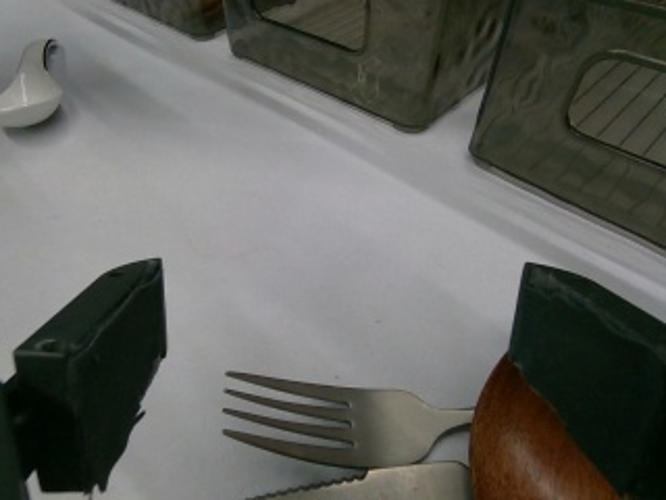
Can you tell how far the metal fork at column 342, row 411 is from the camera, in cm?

Its depth is about 13.7 centimeters.

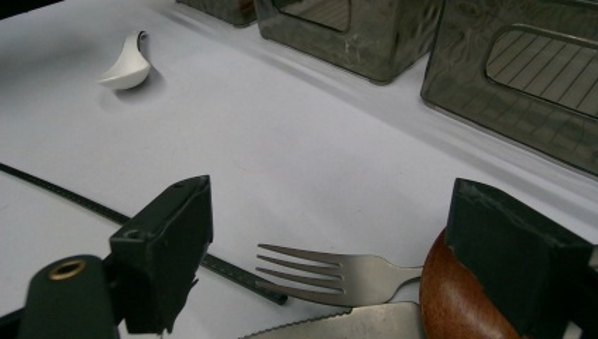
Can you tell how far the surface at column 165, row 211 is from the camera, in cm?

Its depth is about 6.9 centimeters.

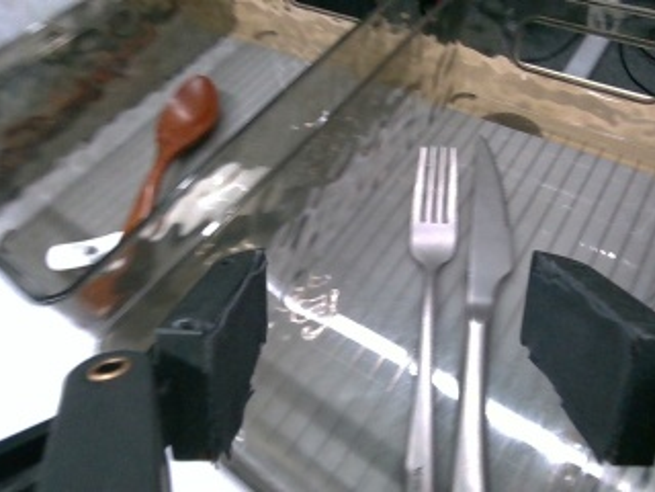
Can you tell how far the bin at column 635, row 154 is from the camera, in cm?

Its depth is about 24.0 centimeters.

